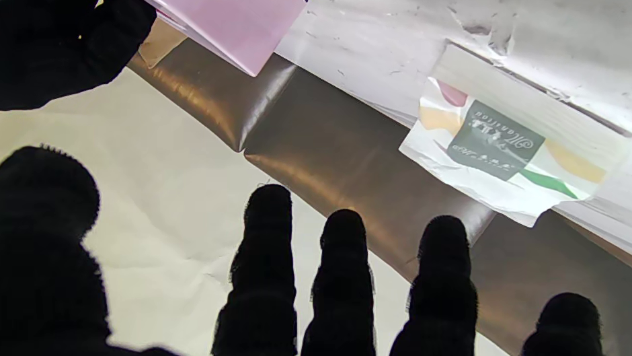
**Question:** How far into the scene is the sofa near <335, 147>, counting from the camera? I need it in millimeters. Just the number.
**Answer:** 584

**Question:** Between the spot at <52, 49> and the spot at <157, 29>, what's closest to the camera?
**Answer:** spot at <52, 49>

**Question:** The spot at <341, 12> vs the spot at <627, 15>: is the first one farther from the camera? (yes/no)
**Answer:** yes

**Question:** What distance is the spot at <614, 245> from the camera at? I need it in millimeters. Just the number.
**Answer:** 442

